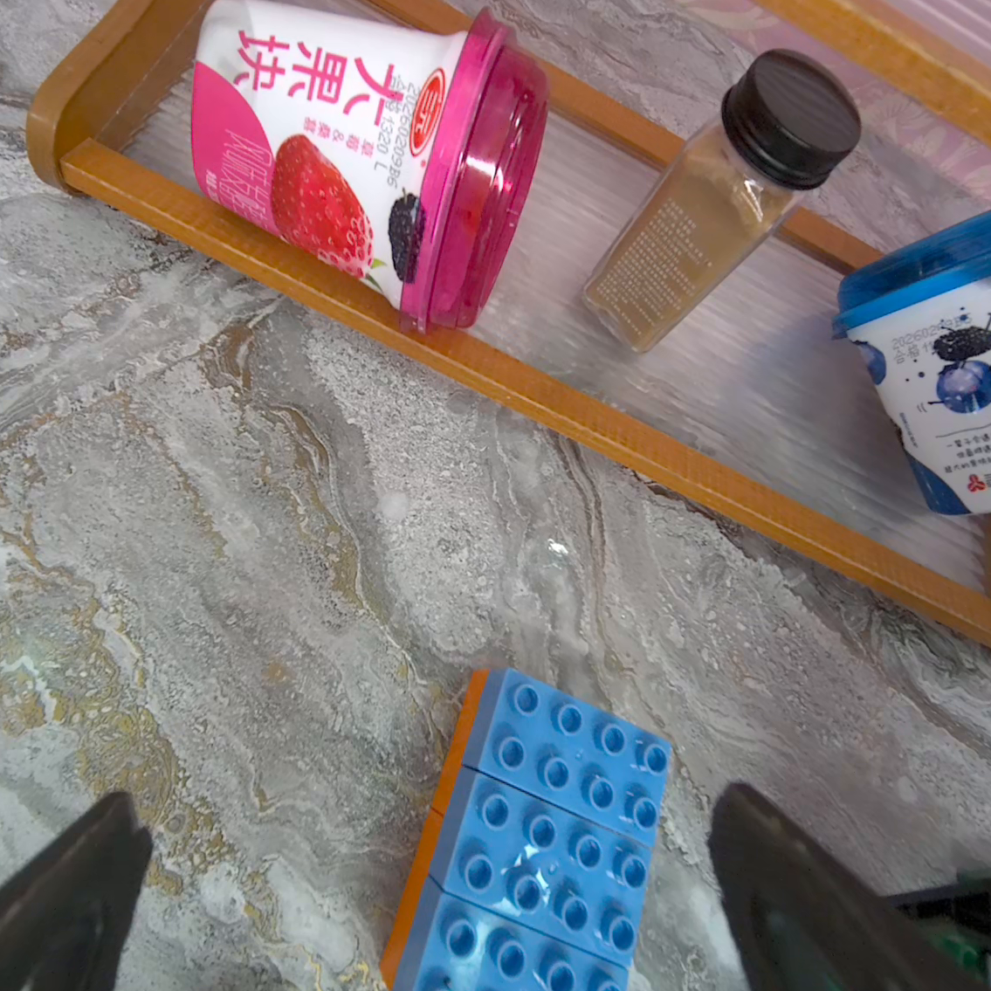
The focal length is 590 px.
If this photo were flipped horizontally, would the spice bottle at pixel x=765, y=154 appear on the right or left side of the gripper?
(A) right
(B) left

(B)

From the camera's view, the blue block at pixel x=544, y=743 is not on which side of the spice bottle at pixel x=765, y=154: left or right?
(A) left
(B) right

(B)

